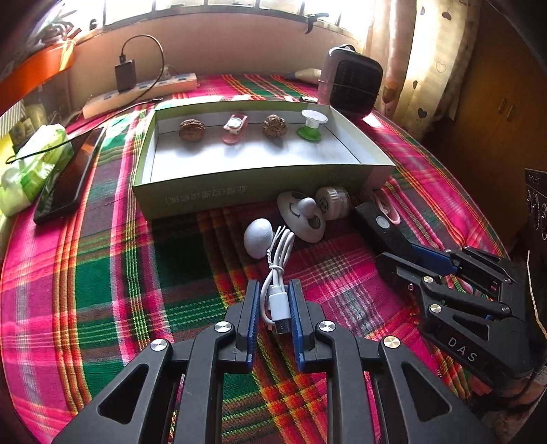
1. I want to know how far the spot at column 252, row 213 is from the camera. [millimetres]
163 millimetres
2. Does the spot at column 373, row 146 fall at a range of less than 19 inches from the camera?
yes
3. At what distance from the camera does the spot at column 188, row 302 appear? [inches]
4.6 inches
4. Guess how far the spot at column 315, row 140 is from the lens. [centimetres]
24.8 centimetres
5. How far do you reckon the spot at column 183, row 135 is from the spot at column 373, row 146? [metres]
0.211 metres
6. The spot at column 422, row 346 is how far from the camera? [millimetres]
115 millimetres
